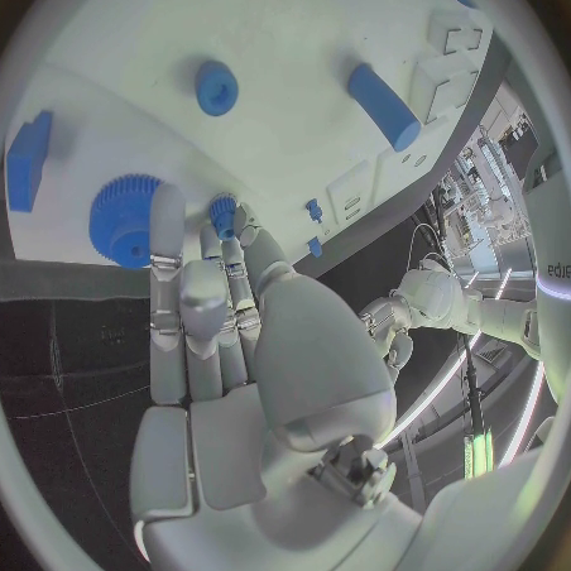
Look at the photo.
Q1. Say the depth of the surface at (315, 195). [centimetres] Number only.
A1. 16.5

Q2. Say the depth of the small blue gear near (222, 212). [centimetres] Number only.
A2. 10.6

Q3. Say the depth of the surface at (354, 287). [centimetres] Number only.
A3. 69.4

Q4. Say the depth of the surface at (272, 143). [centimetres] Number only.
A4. 9.1

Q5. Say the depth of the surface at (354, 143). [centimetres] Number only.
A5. 11.6

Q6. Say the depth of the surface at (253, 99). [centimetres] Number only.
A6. 6.2

